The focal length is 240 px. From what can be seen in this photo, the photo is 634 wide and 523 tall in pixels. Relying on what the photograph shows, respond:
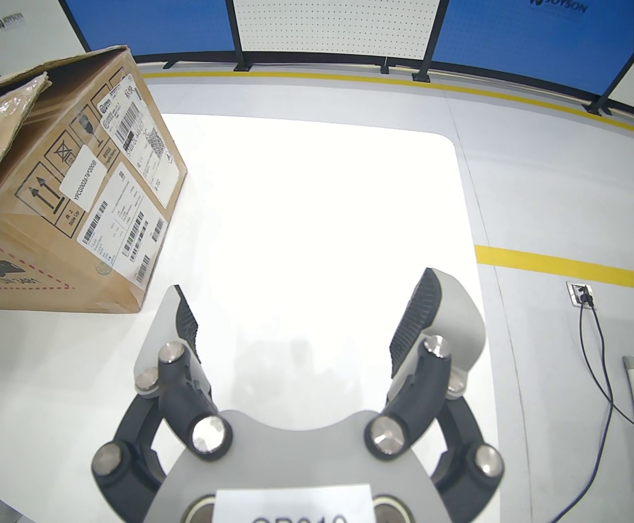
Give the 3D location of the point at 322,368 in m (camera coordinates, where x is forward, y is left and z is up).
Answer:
(0.228, -0.010, -0.101)

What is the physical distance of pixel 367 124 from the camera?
1.57 m

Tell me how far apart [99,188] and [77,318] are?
0.16m

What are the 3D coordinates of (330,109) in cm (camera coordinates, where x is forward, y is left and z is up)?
(166.1, -13.2, 109.1)

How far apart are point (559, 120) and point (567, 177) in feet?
2.40

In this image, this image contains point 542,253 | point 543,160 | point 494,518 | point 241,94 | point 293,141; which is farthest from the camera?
point 241,94

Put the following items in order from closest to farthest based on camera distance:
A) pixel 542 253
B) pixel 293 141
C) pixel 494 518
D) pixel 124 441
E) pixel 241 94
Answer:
pixel 124 441 → pixel 494 518 → pixel 293 141 → pixel 542 253 → pixel 241 94

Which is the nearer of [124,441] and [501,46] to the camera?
[124,441]

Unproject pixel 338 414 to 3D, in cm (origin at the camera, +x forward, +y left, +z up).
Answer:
(20.8, -2.4, -13.2)

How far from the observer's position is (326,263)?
0.28m

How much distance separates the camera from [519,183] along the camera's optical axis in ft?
4.28

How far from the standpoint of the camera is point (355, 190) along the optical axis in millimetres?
341

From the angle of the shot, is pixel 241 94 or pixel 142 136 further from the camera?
pixel 241 94

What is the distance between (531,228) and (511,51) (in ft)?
4.91

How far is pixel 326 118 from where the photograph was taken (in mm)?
1602

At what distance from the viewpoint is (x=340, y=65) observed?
1977mm

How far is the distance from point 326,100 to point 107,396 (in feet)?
6.68

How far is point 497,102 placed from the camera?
5.680 feet

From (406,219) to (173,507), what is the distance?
32.5 cm

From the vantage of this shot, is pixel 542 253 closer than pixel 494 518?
No

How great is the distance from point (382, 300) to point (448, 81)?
2.46 m

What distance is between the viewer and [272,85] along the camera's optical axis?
1861mm

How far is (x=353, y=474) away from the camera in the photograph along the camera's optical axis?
51 mm
